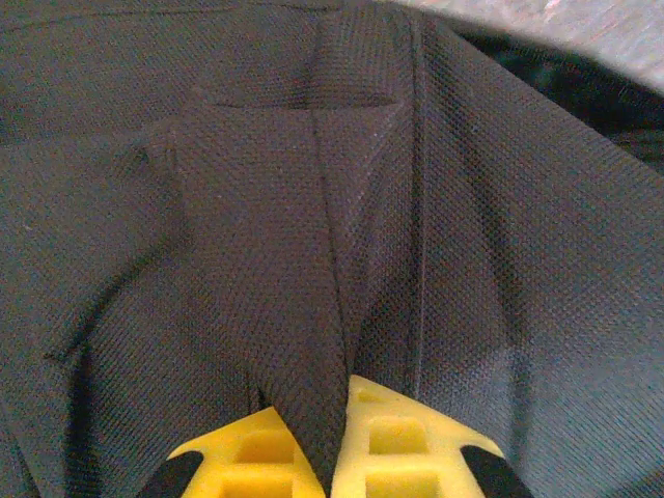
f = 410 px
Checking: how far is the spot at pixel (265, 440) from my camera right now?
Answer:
51 millimetres
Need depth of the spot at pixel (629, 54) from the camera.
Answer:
270 millimetres
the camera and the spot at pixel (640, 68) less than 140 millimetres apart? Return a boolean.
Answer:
false
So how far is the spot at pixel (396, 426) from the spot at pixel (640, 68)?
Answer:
329 millimetres
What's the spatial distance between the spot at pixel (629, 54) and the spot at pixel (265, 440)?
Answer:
341 millimetres
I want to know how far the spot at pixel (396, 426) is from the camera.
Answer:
52 millimetres
